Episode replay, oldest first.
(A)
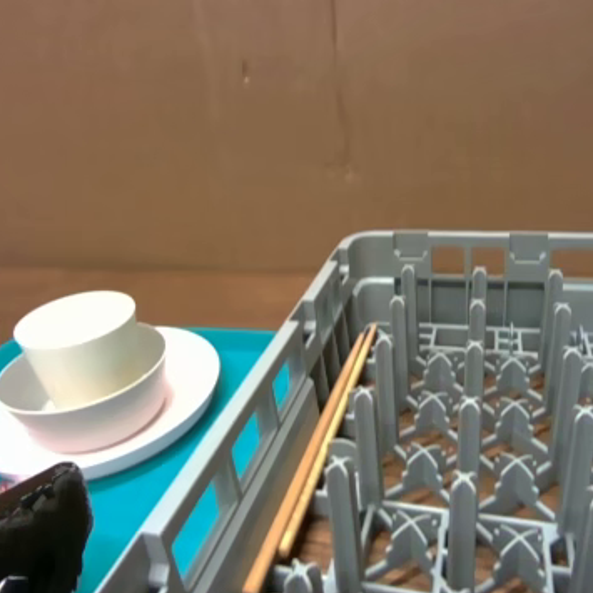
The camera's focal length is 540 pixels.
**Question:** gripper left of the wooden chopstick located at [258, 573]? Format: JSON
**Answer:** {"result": false}

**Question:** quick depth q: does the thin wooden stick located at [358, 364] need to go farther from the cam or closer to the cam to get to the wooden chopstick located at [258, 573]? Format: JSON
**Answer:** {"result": "closer"}

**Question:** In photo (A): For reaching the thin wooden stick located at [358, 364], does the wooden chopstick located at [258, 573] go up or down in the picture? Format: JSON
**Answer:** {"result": "up"}

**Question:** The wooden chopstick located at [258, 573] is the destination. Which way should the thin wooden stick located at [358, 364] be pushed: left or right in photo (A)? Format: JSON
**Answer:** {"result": "left"}

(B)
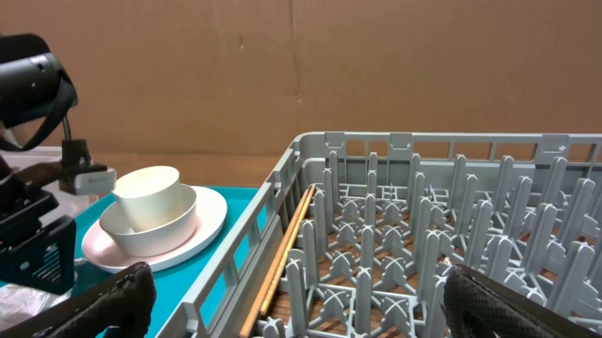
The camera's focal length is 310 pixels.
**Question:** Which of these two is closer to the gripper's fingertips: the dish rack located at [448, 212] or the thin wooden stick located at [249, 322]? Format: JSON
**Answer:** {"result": "thin wooden stick"}

